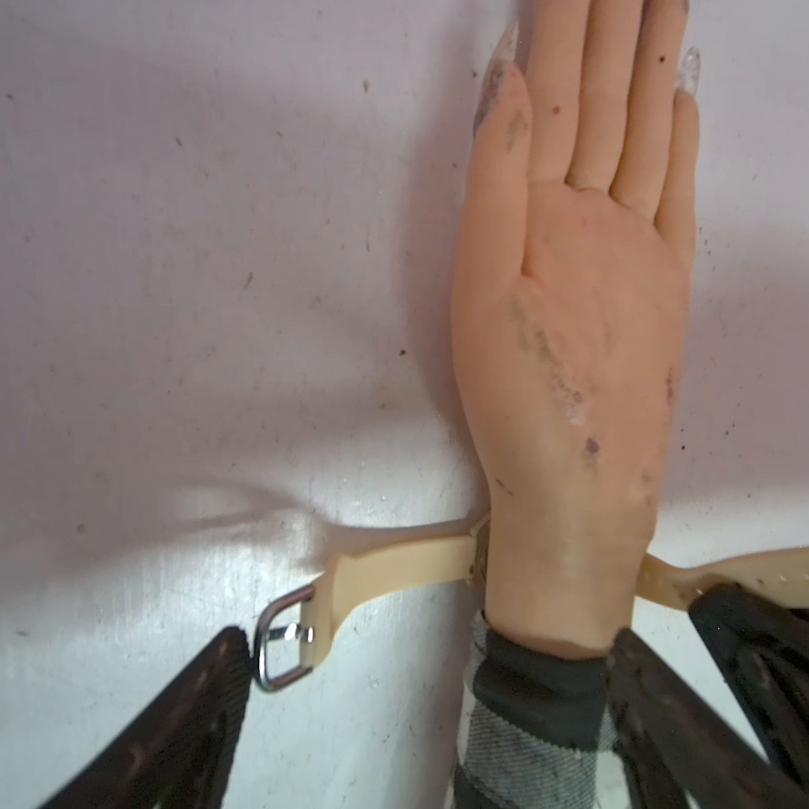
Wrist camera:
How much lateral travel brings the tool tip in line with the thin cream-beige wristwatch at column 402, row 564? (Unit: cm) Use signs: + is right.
-0.5
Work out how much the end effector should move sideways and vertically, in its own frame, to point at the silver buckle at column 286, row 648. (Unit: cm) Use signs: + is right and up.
-3.8, -3.2
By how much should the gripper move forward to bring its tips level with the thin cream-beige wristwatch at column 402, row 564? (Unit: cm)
4.4
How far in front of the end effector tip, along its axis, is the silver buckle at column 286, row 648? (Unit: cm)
2.5
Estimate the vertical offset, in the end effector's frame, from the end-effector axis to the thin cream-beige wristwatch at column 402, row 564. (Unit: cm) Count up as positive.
-2.1
